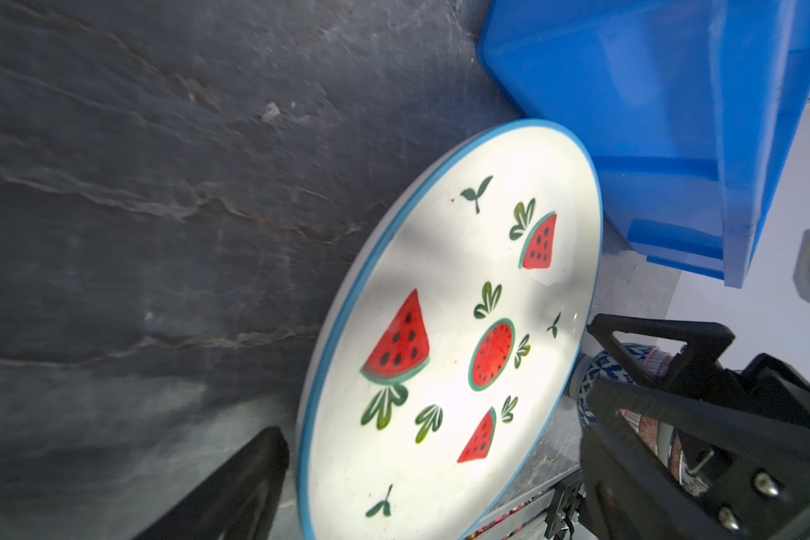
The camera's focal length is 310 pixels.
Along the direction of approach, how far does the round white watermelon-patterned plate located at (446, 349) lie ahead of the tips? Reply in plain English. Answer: Along the tool axis, the round white watermelon-patterned plate located at (446, 349) sits beyond the tool tip by 2 inches.
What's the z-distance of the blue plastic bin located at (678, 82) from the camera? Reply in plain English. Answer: Along the camera's viewing axis, the blue plastic bin located at (678, 82) is 4 inches out.
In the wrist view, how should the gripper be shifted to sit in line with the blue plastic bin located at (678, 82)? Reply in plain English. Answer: The gripper is lined up with the blue plastic bin located at (678, 82) once it moves 4 inches to the right and 4 inches up.
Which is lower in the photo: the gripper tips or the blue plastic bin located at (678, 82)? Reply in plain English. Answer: In the photo, the gripper tips appear lower than the blue plastic bin located at (678, 82).
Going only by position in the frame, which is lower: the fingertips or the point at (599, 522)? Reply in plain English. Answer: The point at (599, 522) is lower in the frame.
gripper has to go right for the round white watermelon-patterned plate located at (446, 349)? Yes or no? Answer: yes
